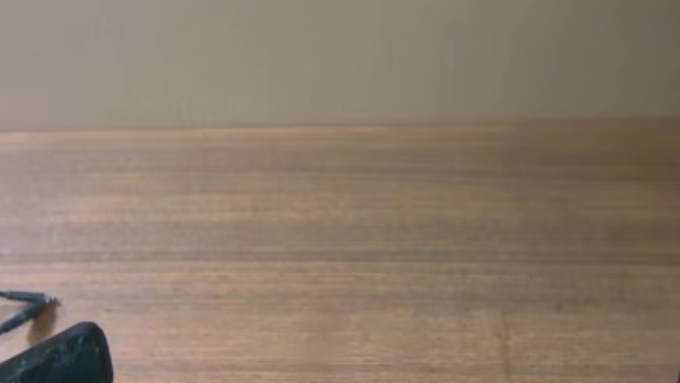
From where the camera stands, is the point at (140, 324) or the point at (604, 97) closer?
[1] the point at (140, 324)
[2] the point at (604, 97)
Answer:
[1] the point at (140, 324)
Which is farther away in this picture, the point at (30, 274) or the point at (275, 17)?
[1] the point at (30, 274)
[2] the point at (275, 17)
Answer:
[2] the point at (275, 17)
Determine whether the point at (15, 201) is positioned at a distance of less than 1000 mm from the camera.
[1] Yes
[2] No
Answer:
[1] Yes
